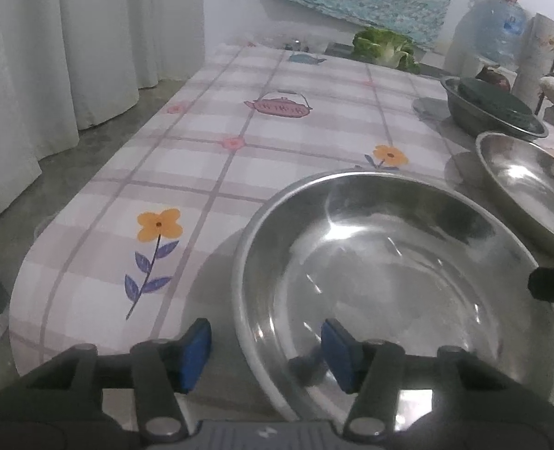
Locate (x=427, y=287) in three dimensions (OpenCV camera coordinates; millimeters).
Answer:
(90, 36, 190)

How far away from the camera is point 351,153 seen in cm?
31.6

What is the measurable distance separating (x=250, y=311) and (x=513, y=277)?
0.535ft

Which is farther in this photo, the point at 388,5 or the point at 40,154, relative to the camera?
the point at 388,5

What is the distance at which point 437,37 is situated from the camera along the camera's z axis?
1.744 meters

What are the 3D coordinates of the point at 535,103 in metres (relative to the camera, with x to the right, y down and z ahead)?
(1.616, -0.785, 1.617)

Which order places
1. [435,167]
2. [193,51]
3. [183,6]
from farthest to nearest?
1. [193,51]
2. [183,6]
3. [435,167]

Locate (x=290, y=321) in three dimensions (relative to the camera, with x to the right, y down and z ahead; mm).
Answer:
(7, 47, 166)

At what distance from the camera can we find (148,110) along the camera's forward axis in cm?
141.6

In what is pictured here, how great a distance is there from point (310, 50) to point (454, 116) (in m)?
1.637

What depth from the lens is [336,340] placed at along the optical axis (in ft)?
0.407

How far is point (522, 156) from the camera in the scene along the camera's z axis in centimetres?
33.2

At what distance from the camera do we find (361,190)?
0.704 feet

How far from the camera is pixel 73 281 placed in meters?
0.178

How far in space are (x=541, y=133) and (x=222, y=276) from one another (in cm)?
42.9

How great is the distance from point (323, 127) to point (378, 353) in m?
0.285

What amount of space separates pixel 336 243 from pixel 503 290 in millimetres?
112

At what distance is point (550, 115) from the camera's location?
0.760 metres

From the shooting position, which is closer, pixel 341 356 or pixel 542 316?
pixel 341 356

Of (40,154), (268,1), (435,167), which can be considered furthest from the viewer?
(268,1)

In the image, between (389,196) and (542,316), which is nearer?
(542,316)

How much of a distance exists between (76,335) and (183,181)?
0.471 feet

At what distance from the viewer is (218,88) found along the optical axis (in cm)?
41.3
